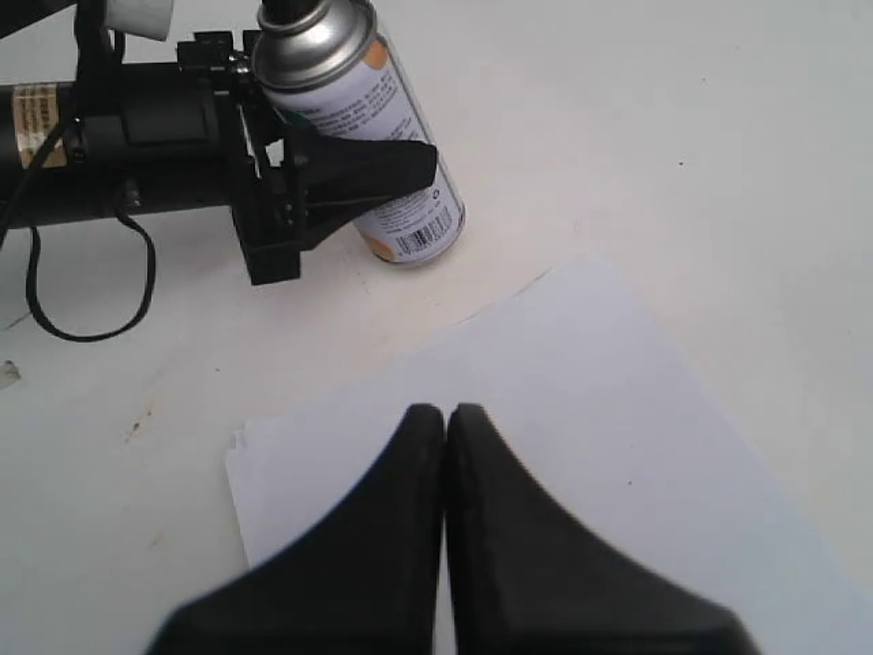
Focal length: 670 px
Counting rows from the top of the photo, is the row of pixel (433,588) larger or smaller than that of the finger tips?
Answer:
larger
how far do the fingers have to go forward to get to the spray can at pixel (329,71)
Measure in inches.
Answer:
about 7.0 inches
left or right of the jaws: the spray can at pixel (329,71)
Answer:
left
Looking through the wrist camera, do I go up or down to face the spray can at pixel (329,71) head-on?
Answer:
up
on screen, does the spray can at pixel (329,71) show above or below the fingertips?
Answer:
above
